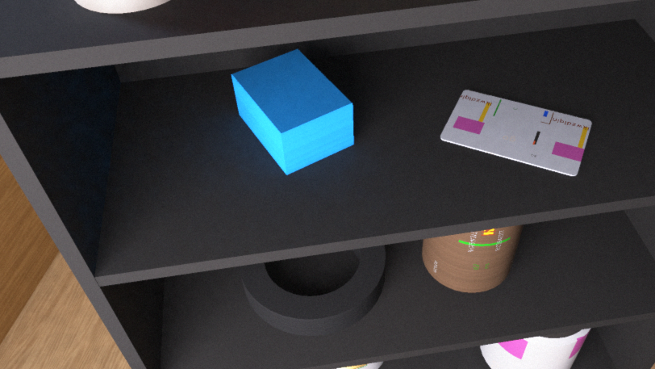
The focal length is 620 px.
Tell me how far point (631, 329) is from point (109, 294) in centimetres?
44.3

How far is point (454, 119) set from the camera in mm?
410

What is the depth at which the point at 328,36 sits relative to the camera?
0.816 ft

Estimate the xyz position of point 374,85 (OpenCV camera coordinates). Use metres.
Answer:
(0.033, -0.070, 0.439)

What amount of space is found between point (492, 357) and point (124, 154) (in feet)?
1.236

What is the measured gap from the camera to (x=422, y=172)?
1.247ft

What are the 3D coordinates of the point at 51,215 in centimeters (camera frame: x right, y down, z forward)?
(-13.2, 1.5, 29.9)

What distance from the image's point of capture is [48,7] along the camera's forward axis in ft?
0.847

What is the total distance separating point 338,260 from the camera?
1.683 feet

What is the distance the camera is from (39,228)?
6.521 feet

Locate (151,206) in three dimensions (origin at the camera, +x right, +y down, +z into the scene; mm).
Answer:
(-105, 13, 372)

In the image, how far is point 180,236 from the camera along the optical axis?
356 millimetres

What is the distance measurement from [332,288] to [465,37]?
220 millimetres

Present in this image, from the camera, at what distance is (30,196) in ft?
0.946

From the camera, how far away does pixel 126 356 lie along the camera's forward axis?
402mm

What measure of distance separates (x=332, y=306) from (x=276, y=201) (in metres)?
0.122

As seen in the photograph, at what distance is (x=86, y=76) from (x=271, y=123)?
11.6cm

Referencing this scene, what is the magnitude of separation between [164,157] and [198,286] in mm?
143
